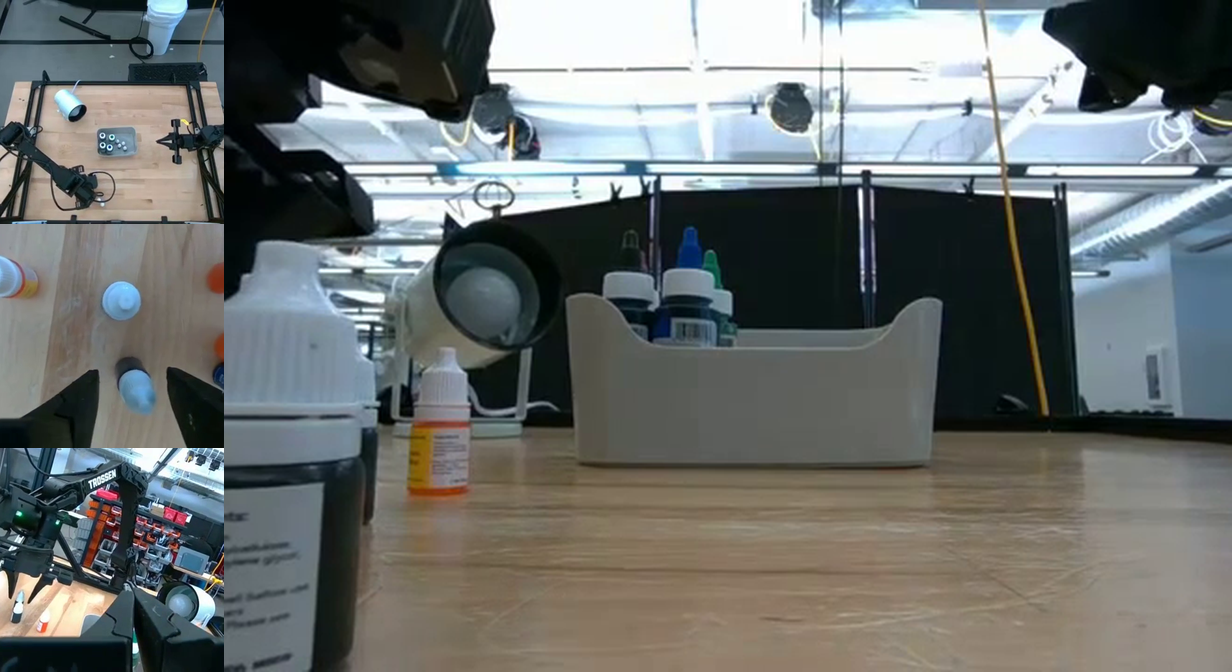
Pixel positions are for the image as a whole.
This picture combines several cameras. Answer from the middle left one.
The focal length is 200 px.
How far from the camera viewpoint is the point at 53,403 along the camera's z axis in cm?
6.8

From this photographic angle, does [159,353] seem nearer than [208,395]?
No

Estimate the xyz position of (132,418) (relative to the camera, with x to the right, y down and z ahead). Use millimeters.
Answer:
(14, 55, 132)

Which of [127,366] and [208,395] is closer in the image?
[208,395]

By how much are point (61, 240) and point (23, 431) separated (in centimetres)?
10.3

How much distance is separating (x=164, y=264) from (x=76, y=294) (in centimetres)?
5.3

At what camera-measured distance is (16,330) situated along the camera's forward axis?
119 mm

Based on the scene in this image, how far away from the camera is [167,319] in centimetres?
12.1

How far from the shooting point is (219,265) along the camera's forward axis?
0.364 ft

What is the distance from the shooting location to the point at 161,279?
0.383 feet

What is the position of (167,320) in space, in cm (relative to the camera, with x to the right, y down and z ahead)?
(3.3, -0.9, 12.1)

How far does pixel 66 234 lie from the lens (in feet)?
0.362

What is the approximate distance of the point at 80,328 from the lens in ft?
0.394

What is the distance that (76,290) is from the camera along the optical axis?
116 mm

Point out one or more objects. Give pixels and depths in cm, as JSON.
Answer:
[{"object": "pale blue cap", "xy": [134, 386], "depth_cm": 8.8}, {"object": "white-capped bottle", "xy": [121, 300], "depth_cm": 7.9}]

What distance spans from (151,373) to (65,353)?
54 millimetres

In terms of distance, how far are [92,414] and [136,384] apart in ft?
0.075
